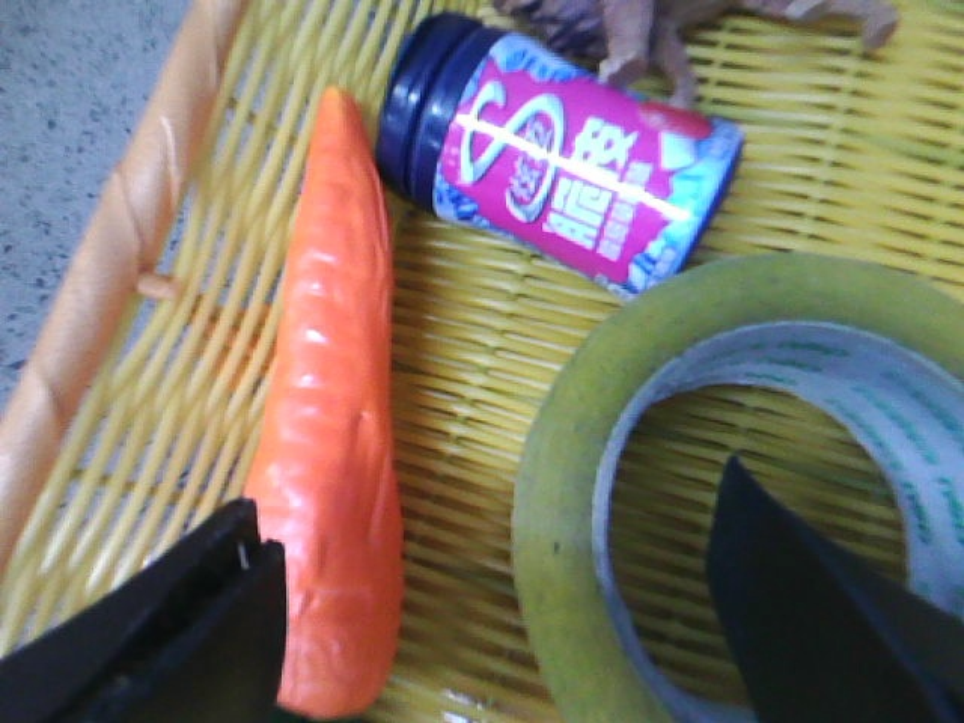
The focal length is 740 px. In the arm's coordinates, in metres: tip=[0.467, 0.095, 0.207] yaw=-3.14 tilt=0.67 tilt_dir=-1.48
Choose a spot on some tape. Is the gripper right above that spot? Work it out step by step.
Tape: pixel (854, 338)
Spot straight below the gripper: (504, 552)
Offset right in the image ≈ 0.070 m
Offset up in the image ≈ 0.040 m
Image right, in the arm's axes = (cos(yaw), sin(yaw)) = (cos(-3.14), sin(-3.14)) = (-1.000, -0.002)
Image up, in the arm's axes = (-sin(yaw), cos(yaw)) = (0.002, -1.000)
Move = offset right × image right + offset up × image up = 0.070 × (-1.000, -0.002) + 0.040 × (0.002, -1.000) = (-0.070, -0.040) m
New position = tip + move = (0.467, 0.095) + (-0.070, -0.040) = (0.397, 0.055) m
Length of the move = √((-0.070)² + (-0.040)²) = 0.081 m
Lined up (within 0.02 m)? 0.081 ≥ 0.02, so no
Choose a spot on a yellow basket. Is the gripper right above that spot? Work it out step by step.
Yellow basket: pixel (128, 433)
Spot straight below the gripper: (504, 552)
Offset right in the image ≈ -0.081 m
Offset up in the image ≈ 0.026 m
Image right, in the arm's axes = (cos(yaw), sin(yaw)) = (cos(-3.14), sin(-3.14)) = (-1.000, -0.002)
Image up, in the arm's axes = (-sin(yaw), cos(yaw)) = (0.002, -1.000)
Move = offset right × image right + offset up × image up = -0.081 × (-1.000, -0.002) + 0.026 × (0.002, -1.000) = (0.081, -0.026) m
New position = tip + move = (0.467, 0.095) + (0.081, -0.026) = (0.548, 0.069) m
Length of the move = √(0.081² + (-0.026)²) = 0.085 m
Lined up (within 0.02 m)? 0.085 ≥ 0.02, so no
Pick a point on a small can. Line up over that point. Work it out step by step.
Small can: pixel (503, 136)
Spot straight below the gripper: (504, 552)
Offset right in the image ≈ 0.001 m
Offset up in the image ≈ 0.092 m
Image right, in the arm's axes = (cos(yaw), sin(yaw)) = (cos(-3.14), sin(-3.14)) = (-1.000, -0.002)
Image up, in the arm's axes = (-sin(yaw), cos(yaw)) = (0.002, -1.000)
Move = offset right × image right + offset up × image up = 0.001 × (-1.000, -0.002) + 0.092 × (0.002, -1.000) = (-0.001, -0.092) m
New position = tip + move = (0.467, 0.095) + (-0.001, -0.092) = (0.466, 0.003) m
Length of the move = √((-0.001)² + (-0.092)²) = 0.092 m
Lined up before moving (within 0.02 m)? 0.092 ≥ 0.02, so no
